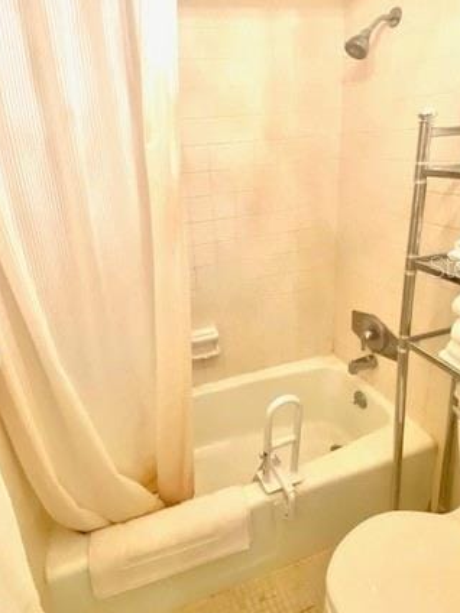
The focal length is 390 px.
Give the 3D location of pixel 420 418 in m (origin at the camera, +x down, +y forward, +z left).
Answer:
(0.40, 1.53, -0.70)

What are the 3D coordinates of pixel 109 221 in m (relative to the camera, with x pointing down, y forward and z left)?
(-0.23, 1.00, 0.32)

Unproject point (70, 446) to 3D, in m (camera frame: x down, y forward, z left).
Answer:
(0.40, 1.18, 0.47)

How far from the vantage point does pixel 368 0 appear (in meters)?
1.32

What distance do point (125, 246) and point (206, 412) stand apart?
106cm

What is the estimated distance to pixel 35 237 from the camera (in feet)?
3.09

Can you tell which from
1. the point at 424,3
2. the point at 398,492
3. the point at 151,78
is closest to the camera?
the point at 151,78

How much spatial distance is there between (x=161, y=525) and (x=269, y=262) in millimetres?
1070

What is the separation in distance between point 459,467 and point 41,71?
1.74 metres

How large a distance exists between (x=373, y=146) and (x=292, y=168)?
1.08 feet

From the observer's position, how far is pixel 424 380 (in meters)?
1.47

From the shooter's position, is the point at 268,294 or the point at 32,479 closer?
the point at 32,479

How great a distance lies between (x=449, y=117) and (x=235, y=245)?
88cm

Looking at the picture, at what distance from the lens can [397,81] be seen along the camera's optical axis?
1294 millimetres

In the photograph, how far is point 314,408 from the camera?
2.01 meters

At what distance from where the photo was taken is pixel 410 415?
1577mm

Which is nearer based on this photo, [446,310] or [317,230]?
[446,310]

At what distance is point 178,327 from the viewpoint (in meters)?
1.12

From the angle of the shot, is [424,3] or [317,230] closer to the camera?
[424,3]

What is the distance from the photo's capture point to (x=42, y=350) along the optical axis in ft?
3.23

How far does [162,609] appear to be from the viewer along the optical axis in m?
1.35

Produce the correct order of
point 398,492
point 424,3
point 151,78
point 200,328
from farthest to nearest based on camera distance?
1. point 200,328
2. point 398,492
3. point 424,3
4. point 151,78

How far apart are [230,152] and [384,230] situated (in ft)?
2.21
